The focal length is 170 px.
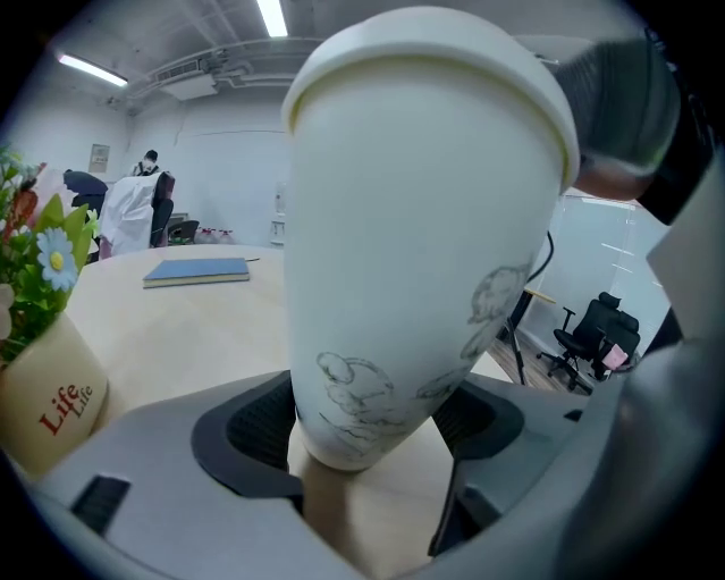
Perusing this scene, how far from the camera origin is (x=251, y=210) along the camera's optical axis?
226.3 centimetres

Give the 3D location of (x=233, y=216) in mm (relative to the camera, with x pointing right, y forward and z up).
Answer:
(-2050, 2228, 1169)

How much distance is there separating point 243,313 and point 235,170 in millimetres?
3166

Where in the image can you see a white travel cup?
(420,250)

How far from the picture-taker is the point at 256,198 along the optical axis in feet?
7.28

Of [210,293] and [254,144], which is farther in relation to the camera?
[254,144]

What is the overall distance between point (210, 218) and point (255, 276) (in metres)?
3.10

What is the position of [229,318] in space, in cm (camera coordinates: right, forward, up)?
(-18.1, 19.9, -3.9)

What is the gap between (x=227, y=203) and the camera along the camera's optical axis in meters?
2.14

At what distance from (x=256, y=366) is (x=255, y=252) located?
49.4 centimetres

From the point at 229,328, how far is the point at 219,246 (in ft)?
1.69

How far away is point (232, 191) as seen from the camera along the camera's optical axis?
209.4cm

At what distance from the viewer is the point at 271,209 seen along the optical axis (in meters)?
2.32

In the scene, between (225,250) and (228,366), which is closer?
(228,366)

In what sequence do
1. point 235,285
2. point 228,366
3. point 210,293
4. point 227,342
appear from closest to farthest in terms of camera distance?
point 228,366, point 227,342, point 210,293, point 235,285

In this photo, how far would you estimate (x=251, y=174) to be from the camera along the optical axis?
2.07 meters

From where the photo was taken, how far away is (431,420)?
0.13 m

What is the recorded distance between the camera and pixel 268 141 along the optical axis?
1939mm
